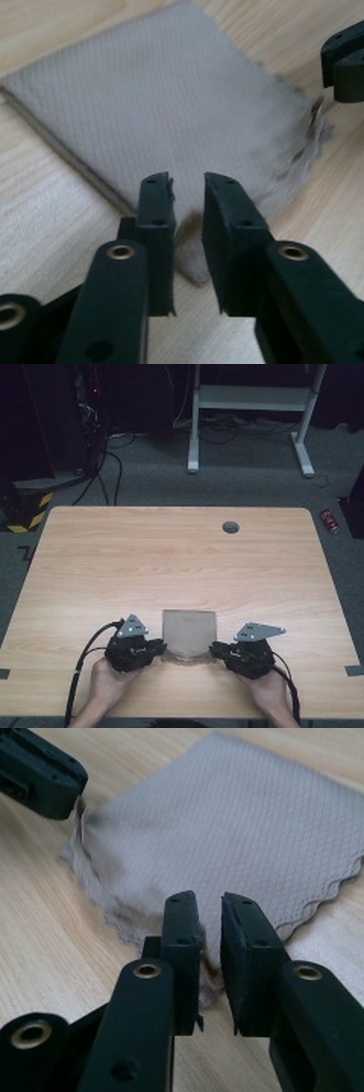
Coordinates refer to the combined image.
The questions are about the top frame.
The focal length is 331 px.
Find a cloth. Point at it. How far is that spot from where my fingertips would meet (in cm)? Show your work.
Where the fingertips would meet: at (183, 204), depth ≈ 11.4 cm
Cloth: at (175, 98), depth ≈ 17.1 cm
Ahead = object depth - fingertip depth = 17.1 - 11.4 = 5.7 cm
Right of the fingertips ≈ 0.1 cm
Down from the fingertips ≈ -5.1 cm
Total distance = sqrt(ahead^2 + right^2 + down^2) = sqrt(5.7^2 + 0.1^2 + (-5.1)^2) = 7.6 cm
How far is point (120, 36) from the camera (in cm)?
18.3
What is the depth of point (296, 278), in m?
0.061
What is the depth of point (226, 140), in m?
0.165
